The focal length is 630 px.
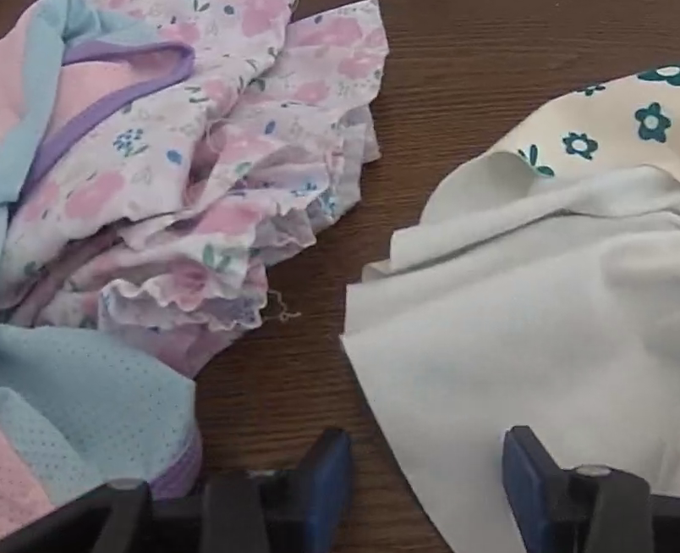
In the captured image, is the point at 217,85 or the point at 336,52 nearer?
the point at 217,85

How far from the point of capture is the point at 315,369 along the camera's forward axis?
0.19 m

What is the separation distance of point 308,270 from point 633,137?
0.12 meters

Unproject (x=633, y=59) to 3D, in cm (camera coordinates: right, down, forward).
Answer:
(14.5, -11.1, 27.8)

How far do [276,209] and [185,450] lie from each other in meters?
0.07

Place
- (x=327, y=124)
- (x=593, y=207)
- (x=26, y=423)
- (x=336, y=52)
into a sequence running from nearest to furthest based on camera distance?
(x=26, y=423) < (x=593, y=207) < (x=327, y=124) < (x=336, y=52)

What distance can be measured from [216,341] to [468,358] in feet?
0.23

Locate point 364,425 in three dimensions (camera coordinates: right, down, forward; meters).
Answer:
(0.006, 0.042, 0.172)

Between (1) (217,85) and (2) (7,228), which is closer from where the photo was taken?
(2) (7,228)

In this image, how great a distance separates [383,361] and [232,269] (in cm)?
4.8

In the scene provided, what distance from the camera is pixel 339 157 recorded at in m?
0.21

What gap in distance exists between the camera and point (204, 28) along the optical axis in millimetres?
265

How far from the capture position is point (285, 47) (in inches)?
11.03

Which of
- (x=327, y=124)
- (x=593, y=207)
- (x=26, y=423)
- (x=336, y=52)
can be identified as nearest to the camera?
(x=26, y=423)

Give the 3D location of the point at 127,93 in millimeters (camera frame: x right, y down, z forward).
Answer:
(-76, -64, 206)

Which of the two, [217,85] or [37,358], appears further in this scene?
[217,85]

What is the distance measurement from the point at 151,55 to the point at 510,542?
210 millimetres

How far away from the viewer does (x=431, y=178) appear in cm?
23.3

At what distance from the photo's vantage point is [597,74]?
270 millimetres

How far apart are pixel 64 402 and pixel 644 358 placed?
0.16 meters

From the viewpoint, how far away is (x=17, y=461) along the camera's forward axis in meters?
0.14

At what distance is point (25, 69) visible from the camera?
21.9 centimetres

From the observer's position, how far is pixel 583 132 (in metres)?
0.20
